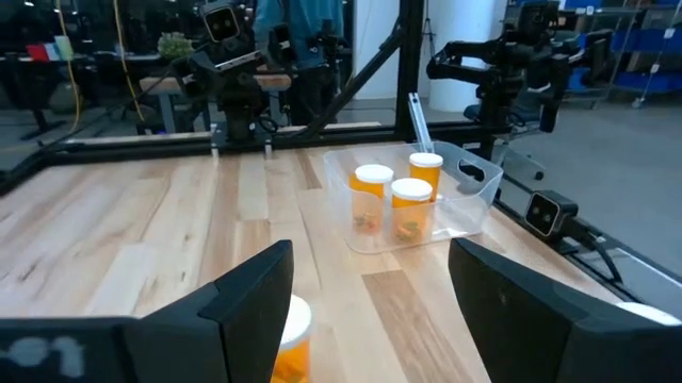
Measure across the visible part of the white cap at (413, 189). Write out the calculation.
Real span: about 4.5 cm
Endpoints: (392, 189), (432, 189)
Apparent span = 432 - 392 = 40 px
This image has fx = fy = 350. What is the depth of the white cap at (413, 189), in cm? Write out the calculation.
Depth = focal length * real span / apparent span = 350 * 4.5 / 40 = 39.4 cm
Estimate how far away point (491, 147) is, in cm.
86.0
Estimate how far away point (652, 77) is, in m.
3.969
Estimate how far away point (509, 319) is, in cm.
7.3
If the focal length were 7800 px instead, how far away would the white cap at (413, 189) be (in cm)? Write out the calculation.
Depth = focal length * real span / apparent span = 7800 * 4.5 / 40 = 877.5 cm
